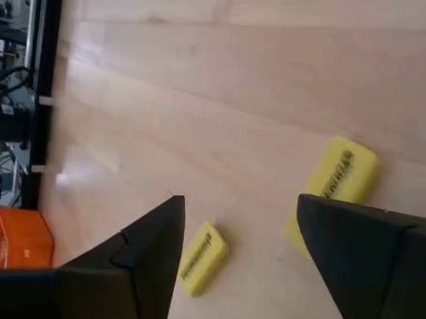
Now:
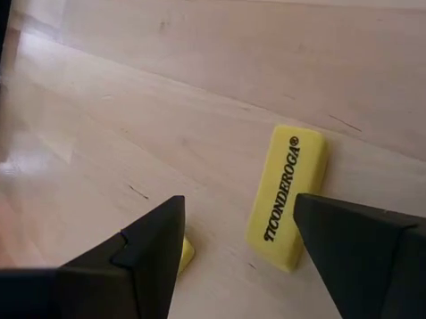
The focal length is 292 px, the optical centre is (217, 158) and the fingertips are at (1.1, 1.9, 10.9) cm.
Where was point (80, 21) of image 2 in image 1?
[119, 49]
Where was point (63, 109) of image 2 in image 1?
[109, 126]
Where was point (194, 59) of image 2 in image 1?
[221, 80]
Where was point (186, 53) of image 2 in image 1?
[213, 75]
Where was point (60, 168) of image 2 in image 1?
[109, 178]
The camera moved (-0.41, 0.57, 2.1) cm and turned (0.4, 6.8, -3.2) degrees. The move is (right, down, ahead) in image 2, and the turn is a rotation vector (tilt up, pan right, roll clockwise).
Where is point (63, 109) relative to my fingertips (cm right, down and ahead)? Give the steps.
In image 1: (109, 126)
Lens distortion: small
Corrected for the turn = (109, 126) rotated by (-0.4, -6.8, 3.2) degrees = (70, 119)
Disparity in y = 119 − 109 = 10 px
Pixels from centre = 119 − 158 = -39 px
Depth = (focal length × move down − pixels from centre × move ahead) ÷ disparity = (292 × 0.57 − (-39) × 2.1) ÷ 10 = (166.44 − (-81.9)) ÷ 10 = 248.34 ÷ 10 = 24.8 cm
Right of the camera ≈ -13.2 cm
Down from the camera ≈ -4.3 cm
Offset = (right, down, depth) − fingertips = (-13.2, -4.3, 24.8) − (1.1, 1.9, 10.9) = (-14.3, -6.2, 13.9) cm
Between the fingers? no
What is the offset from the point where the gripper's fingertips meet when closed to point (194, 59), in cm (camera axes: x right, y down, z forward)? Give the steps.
In image 1: (221, 80)
Lens distortion: small
Corrected for the turn = (221, 80) rotated by (-0.4, -6.8, 3.2) degrees = (191, 81)
Disparity in y = 81 − 59 = 22 px
Pixels from centre = 81 − 158 = -77 px
Depth = (focal length × move down − pixels from centre × move ahead) ÷ disparity = (292 × 0.57 − (-77) × 2.1) ÷ 22 = (166.44 − (-161.7)) ÷ 22 = 328.14 ÷ 22 = 14.9 cm
Right of the camera = (x − centre x) × depth ÷ focal length = (194 − 217) × 14.9 ÷ 292 = -1.2 cm
Down from the camera = (y − centre y) × depth ÷ focal length = (59 − 158) × 14.9 ÷ 292 = -5.1 cm
Offset = (right, down, depth) − fingertips = (-1.2, -5.1, 14.9) − (1.1, 1.9, 10.9) = (-2.3, -7.0, 4.0) cm
Between the fingers? no
